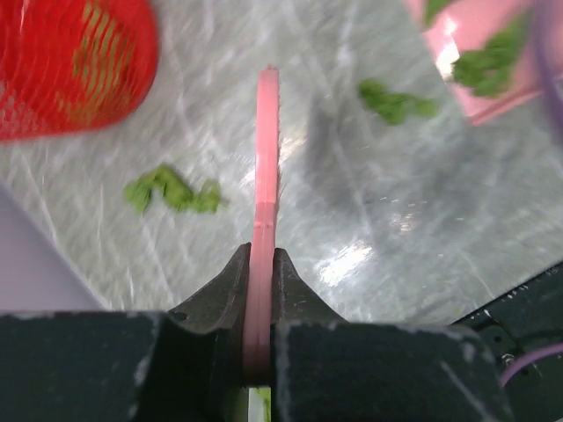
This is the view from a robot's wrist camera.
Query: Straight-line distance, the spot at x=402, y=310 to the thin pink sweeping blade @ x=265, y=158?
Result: 0.262m
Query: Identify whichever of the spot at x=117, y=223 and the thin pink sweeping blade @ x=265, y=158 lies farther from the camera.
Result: the spot at x=117, y=223
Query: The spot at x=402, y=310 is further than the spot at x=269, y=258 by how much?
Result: 0.225m
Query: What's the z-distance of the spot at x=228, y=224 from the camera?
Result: 0.366m
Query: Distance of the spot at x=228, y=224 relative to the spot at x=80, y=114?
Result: 0.176m
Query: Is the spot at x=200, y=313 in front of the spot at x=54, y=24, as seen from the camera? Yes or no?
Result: yes
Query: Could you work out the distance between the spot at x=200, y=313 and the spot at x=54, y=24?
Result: 0.416m
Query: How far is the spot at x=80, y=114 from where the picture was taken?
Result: 0.322m
